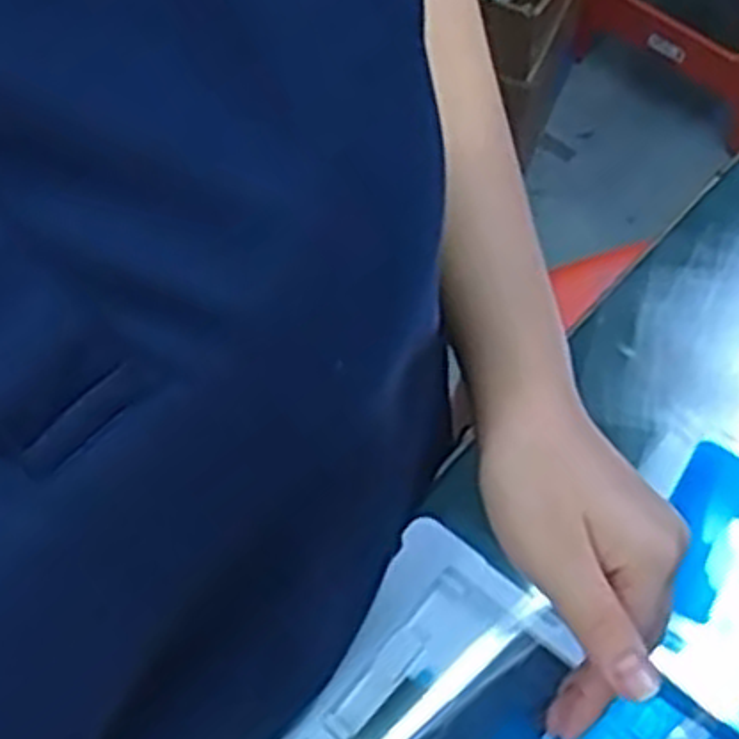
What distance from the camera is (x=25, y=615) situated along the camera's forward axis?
23.7 centimetres

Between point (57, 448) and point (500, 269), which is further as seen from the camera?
point (500, 269)

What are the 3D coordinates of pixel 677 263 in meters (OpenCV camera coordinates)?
(0.179, -0.062, 0.643)

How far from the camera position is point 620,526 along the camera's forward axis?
40.3 cm

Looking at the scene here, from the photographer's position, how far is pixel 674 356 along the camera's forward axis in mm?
613

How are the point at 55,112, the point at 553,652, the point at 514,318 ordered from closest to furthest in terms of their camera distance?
1. the point at 55,112
2. the point at 514,318
3. the point at 553,652

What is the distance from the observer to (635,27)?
1.42m

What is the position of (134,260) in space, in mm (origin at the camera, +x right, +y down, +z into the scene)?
(-44, -21, 220)

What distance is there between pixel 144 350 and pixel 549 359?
23.0cm

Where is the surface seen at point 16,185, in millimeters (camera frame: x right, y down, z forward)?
(-61, -33, 203)

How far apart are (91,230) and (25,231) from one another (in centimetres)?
1.2

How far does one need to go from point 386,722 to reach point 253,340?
13.43 inches

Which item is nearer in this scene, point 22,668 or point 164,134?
point 164,134

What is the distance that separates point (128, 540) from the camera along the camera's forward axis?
0.25 m

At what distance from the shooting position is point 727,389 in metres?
0.60

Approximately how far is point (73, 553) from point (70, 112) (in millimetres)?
90

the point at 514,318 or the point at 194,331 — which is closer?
the point at 194,331

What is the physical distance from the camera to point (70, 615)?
0.25m

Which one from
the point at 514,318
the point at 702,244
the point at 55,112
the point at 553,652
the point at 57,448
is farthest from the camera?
the point at 702,244

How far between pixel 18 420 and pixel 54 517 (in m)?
0.02

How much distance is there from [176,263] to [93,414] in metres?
0.03

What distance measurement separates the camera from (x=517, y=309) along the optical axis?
0.43 m

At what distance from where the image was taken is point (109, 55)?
0.20 metres
